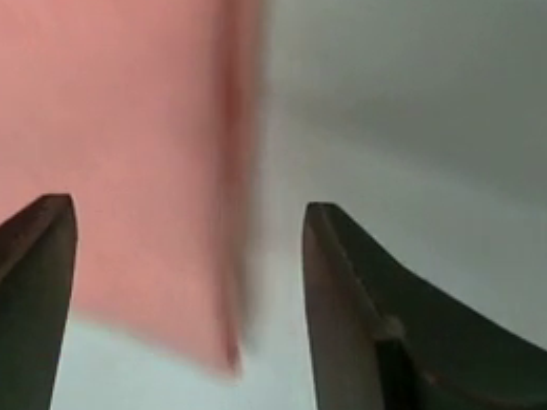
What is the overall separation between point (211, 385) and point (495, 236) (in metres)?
0.13

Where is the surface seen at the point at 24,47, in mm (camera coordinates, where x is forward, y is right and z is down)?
(236, -74, -47)

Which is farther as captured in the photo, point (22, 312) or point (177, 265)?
point (177, 265)

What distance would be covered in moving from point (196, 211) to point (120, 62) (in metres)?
0.05

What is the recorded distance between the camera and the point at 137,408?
1.082 feet

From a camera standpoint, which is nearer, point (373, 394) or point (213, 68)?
point (373, 394)

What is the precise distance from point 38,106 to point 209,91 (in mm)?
63

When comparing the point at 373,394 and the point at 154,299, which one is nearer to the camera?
the point at 373,394

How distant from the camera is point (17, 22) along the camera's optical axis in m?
0.23

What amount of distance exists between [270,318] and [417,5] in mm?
120

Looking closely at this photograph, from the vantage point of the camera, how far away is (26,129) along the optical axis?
10.14 inches

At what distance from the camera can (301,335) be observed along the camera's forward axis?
26.5 centimetres

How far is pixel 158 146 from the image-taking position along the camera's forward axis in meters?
0.24

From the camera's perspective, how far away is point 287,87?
210 mm

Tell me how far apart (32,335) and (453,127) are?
117 mm

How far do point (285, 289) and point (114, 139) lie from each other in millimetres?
68

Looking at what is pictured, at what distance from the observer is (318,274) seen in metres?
0.13

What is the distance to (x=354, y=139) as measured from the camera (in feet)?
0.69

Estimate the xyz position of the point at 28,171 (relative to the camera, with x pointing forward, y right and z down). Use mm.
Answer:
(269, -81, -11)

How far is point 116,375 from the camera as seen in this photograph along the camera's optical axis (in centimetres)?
32.2

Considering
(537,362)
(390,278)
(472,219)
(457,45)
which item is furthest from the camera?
(472,219)

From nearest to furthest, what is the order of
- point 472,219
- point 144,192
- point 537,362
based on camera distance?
point 537,362
point 472,219
point 144,192

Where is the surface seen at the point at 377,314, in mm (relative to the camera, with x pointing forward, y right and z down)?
(94, 11, 12)
